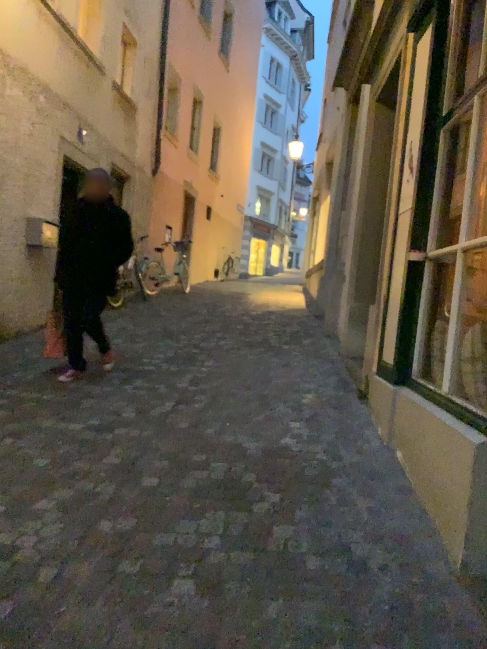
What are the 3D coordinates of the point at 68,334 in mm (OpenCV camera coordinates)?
(-1386, 137, 4320)

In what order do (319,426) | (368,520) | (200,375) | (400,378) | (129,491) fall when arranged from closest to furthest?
(368,520), (129,491), (400,378), (319,426), (200,375)

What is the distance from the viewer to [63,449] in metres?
3.06

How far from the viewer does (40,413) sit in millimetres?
3562

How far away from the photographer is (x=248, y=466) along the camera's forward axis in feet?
9.72

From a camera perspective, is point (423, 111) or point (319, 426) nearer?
point (423, 111)

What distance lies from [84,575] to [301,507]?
40.4 inches

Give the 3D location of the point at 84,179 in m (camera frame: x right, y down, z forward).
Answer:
(-1.22, -1.06, 4.17)

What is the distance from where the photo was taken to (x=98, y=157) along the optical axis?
4.32m

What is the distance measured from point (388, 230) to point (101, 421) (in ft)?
7.35

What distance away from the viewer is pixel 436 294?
122 inches

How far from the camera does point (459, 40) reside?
310cm

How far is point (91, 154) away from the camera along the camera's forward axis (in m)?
4.23

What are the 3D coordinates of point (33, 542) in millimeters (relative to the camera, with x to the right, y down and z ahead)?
(-841, 903, 2176)

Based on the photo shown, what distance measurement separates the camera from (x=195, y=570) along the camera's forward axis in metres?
2.05

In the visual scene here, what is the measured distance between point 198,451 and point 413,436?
3.96 ft

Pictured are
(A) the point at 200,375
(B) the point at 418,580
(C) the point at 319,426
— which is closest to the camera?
(B) the point at 418,580

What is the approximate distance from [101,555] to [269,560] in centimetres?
66

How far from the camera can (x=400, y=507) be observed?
2604 millimetres

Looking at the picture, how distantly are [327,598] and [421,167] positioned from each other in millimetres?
2494

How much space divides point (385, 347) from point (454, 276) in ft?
2.49

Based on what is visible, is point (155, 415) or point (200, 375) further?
point (200, 375)
